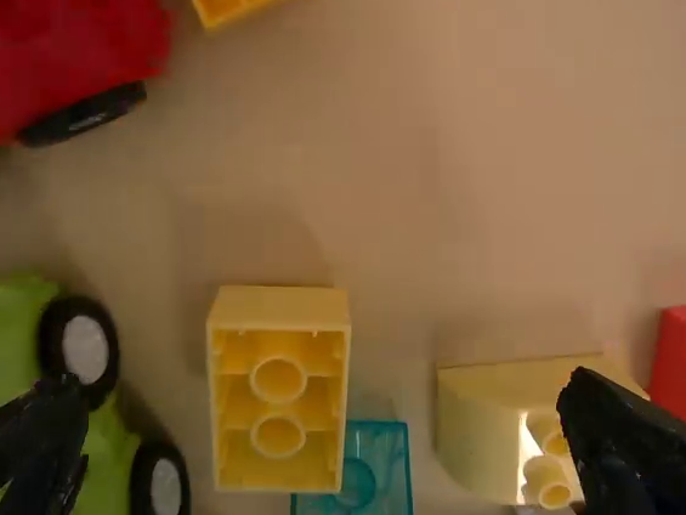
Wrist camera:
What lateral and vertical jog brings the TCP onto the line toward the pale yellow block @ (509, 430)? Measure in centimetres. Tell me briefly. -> Correction is 5.1 cm right and 2.9 cm down.
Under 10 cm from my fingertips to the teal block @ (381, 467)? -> yes
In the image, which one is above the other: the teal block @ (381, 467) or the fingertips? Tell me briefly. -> The fingertips appear above the teal block @ (381, 467) in the image.
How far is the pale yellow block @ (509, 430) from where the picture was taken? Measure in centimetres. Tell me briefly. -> It's 12.3 cm away.
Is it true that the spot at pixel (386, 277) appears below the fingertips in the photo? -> No.
